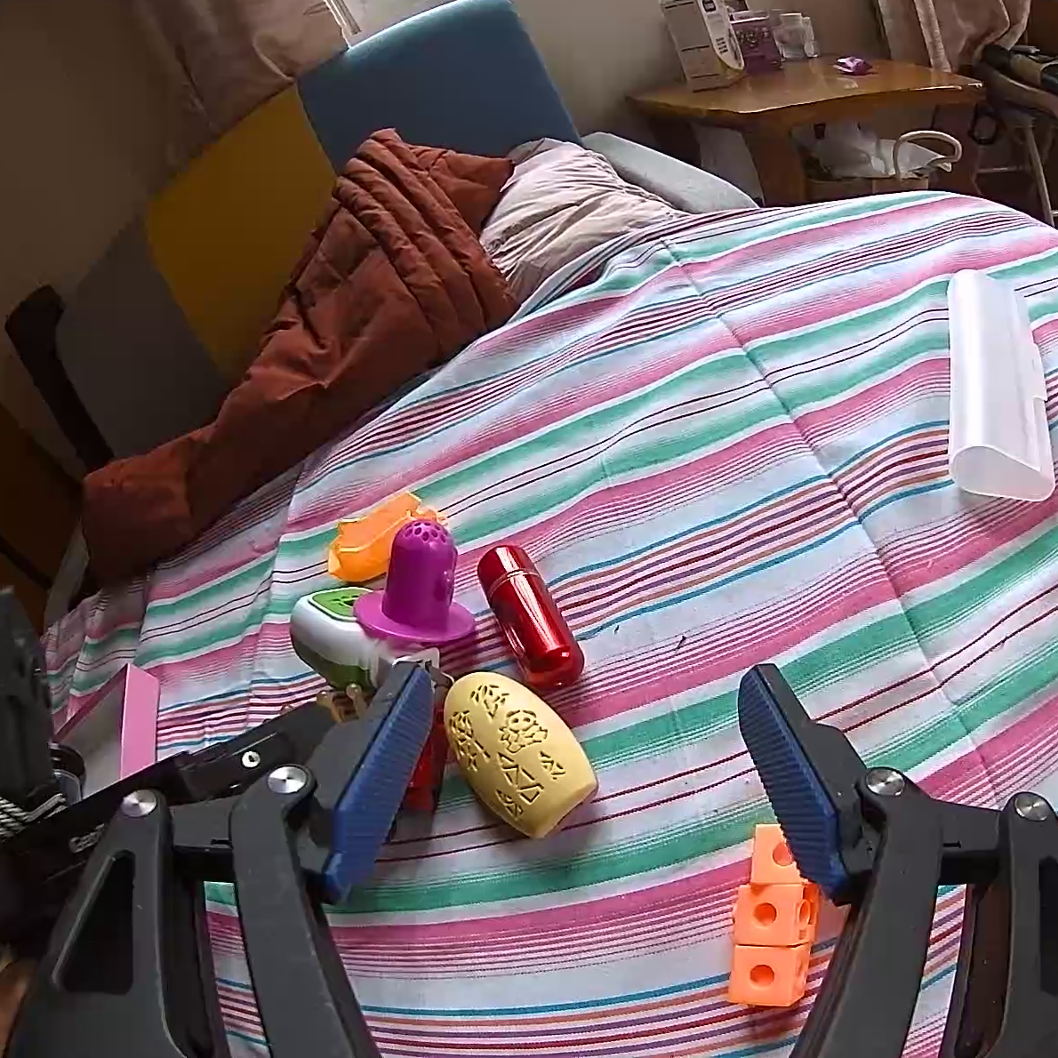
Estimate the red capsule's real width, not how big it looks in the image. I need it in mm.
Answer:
26 millimetres or so.
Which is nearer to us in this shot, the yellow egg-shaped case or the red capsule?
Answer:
The yellow egg-shaped case is closer to the camera.
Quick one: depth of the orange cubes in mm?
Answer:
It's about 123 millimetres away.
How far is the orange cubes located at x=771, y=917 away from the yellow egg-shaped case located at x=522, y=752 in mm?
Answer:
102 millimetres
